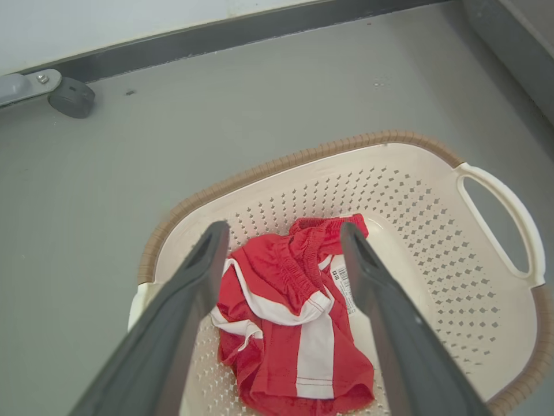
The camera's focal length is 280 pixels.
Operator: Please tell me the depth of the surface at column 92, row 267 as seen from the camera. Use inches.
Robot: 14.9in
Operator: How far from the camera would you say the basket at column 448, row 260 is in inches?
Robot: 11.1in
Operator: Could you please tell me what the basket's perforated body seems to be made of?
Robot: Plastic
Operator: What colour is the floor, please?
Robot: Grey
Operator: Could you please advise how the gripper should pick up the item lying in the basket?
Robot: Pinch a raised fold of the fabric and lift it slowly straight up, keeping clear of the basket's sides.
